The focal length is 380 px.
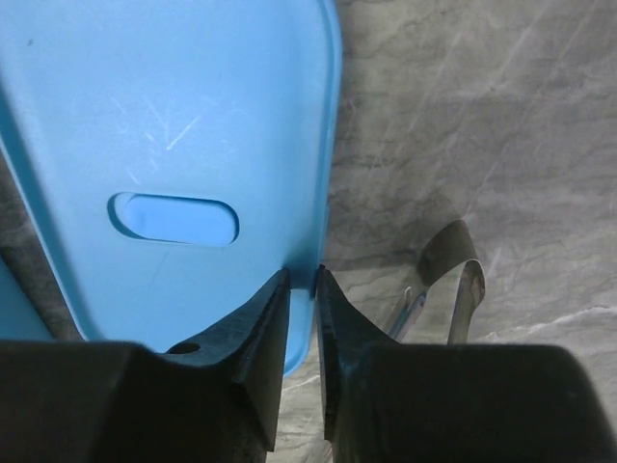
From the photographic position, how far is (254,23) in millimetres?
101

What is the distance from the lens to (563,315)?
168 millimetres

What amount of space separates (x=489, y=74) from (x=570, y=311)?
11.6cm

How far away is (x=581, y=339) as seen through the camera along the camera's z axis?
176 mm

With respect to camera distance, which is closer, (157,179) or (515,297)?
(157,179)

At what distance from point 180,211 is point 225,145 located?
31mm

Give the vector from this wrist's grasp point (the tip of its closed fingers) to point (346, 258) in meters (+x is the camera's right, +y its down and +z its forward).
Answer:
(0.018, -0.007, 0.004)

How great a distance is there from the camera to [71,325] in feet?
0.603

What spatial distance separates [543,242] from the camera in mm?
145

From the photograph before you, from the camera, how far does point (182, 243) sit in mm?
143

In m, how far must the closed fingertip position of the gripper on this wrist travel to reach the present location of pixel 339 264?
0.017

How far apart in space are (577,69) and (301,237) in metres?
0.100

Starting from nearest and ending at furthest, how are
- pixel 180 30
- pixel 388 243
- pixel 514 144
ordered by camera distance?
1. pixel 180 30
2. pixel 514 144
3. pixel 388 243

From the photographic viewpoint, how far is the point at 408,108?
0.386ft

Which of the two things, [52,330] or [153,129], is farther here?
[52,330]

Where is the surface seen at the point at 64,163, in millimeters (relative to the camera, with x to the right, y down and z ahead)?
(-84, -22, 126)

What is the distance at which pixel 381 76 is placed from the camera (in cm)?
11.2

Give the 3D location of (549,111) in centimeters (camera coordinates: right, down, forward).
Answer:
(7.3, -3.7, 11.6)

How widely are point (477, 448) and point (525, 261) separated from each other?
0.465 feet

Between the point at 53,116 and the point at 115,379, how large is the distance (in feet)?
0.383

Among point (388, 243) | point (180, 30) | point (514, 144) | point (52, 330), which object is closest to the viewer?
point (180, 30)

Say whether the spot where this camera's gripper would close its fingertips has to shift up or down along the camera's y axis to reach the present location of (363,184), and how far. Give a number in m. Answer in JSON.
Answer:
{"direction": "up", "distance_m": 0.034}

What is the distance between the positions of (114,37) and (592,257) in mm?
183

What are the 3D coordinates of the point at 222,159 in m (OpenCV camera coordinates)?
(-0.030, -0.023, 0.123)

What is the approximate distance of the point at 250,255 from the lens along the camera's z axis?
0.476 ft

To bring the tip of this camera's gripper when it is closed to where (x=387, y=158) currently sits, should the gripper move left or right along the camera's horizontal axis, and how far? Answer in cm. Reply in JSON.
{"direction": "right", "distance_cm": 2.9}
